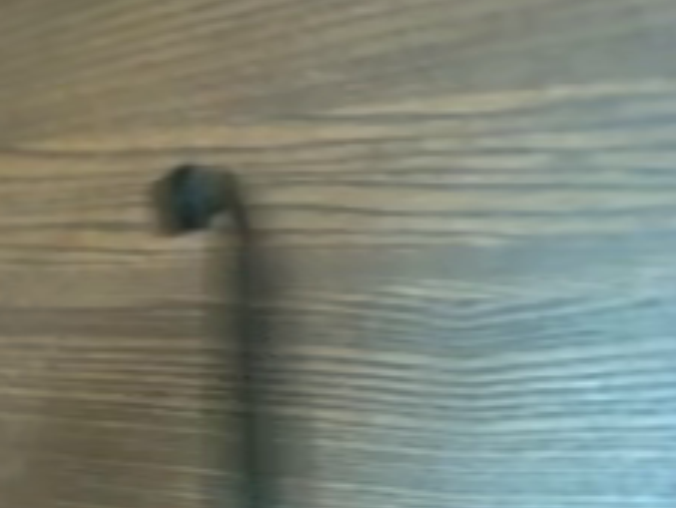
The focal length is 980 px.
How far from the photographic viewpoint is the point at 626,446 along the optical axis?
292 millimetres

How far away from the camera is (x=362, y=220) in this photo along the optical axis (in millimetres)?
342

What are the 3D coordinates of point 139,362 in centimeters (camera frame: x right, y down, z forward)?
(-7.3, 4.0, 35.4)

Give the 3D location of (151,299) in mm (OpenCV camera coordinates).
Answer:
(-70, 17, 361)

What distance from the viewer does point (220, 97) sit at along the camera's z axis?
1.242 ft

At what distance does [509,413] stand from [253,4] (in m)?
0.190

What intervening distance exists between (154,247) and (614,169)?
0.166 m

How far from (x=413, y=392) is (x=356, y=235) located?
0.058m

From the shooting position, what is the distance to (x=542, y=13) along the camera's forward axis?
344 mm

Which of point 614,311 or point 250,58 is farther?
point 250,58

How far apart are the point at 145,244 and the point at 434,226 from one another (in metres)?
0.112

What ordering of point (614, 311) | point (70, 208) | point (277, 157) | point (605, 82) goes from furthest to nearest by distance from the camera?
1. point (70, 208)
2. point (277, 157)
3. point (605, 82)
4. point (614, 311)

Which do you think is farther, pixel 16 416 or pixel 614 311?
pixel 16 416

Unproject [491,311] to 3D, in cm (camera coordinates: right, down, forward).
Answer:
(4.8, 1.8, 31.7)

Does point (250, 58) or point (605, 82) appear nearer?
point (605, 82)

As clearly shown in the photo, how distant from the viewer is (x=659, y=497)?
0.285m

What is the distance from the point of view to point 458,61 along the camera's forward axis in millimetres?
349

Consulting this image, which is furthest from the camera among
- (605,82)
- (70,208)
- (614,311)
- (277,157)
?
(70,208)

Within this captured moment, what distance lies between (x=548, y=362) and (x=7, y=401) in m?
0.203

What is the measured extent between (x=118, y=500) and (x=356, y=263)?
118 mm

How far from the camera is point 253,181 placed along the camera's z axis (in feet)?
1.187

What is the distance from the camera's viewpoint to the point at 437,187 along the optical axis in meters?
0.336

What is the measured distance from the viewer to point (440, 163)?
0.339 m
